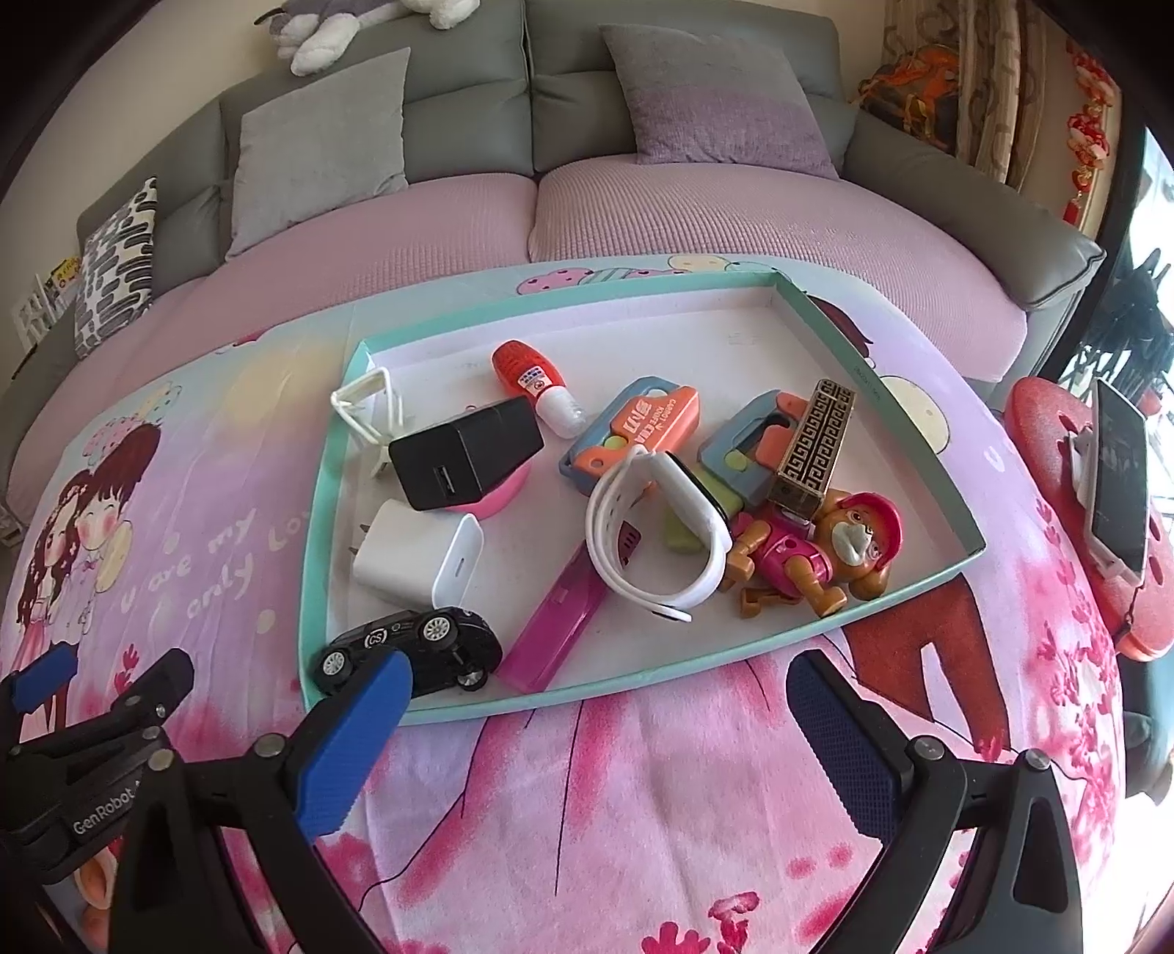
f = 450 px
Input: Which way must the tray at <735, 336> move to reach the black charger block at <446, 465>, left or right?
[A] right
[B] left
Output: [B] left
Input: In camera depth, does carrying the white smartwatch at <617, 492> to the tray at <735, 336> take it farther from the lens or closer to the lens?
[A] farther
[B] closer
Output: [A] farther
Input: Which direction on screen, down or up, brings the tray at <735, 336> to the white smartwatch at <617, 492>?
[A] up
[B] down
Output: [B] down
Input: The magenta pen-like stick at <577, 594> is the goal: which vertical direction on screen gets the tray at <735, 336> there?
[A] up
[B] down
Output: [B] down
